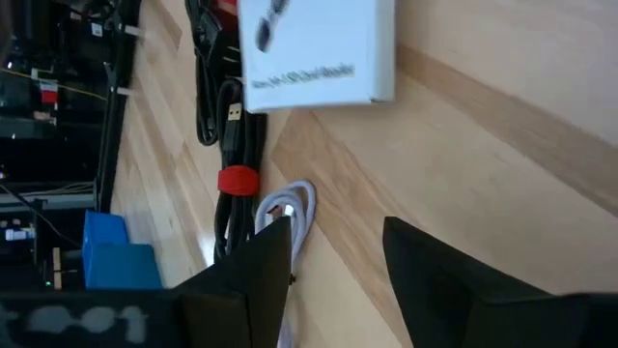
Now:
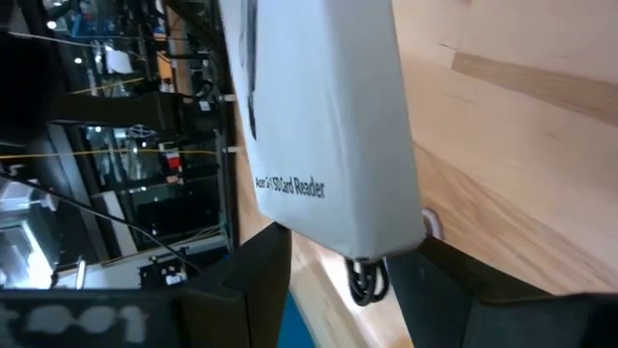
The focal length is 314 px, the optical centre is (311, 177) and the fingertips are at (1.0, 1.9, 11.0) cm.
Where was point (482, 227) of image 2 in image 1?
[352, 205]
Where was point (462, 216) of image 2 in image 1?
[337, 192]
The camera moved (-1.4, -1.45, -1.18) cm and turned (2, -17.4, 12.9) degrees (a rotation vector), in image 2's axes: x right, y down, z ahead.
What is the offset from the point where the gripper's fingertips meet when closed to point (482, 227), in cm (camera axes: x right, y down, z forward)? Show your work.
In image 1: (352, 205)
Lens distortion: small
Without the rotation = (352, 205) rotated by (-2, 17.4, -12.9) degrees = (463, 197)
Shift in y = 197 - 227 = -30 px
Pixels from centre = 197 - 177 = 20 px
Depth = (focal length * move down - pixels from centre * move ahead) / shift = (314 * (-1.45) - 20 * (-1.18)) / (-30) = (-455.3 - (-23.6)) / (-30) = -431.7 / (-30) = 14.4 cm
Right of the camera = (x - centre x) * depth / focal length = (482 - 311) * 14.4 / 314 = 7.8 cm
Down from the camera = (y - centre y) * depth / focal length = (227 - 177) * 14.4 / 314 = 2.3 cm
From the fingertips = (right, down, depth) - fingertips = (7.8, 2.3, 14.4) - (1.0, 1.9, 11.0) = (6.8, 0.4, 3.4) cm
Is that point where the fingertips would close? no
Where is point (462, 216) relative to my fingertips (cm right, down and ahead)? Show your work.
In image 1: (337, 192)
Lens distortion: small
Without the rotation = (337, 192) rotated by (-2, 17.4, -12.9) degrees = (442, 187)
Shift in y = 187 - 216 = -29 px
Pixels from centre = 187 - 177 = 10 px
Depth = (focal length * move down - pixels from centre * move ahead) / shift = (314 * (-1.45) - 10 * (-1.18)) / (-29) = (-455.3 - (-11.8)) / (-29) = -443.5 / (-29) = 15.3 cm
Right of the camera = (x - centre x) * depth / focal length = (462 - 311) * 15.3 / 314 = 7.4 cm
Down from the camera = (y - centre y) * depth / focal length = (216 - 177) * 15.3 / 314 = 1.9 cm
From the fingertips = (right, down, depth) - fingertips = (7.4, 1.9, 15.3) - (1.0, 1.9, 11.0) = (6.4, 0.0, 4.3) cm
Is that point where the fingertips would close? no
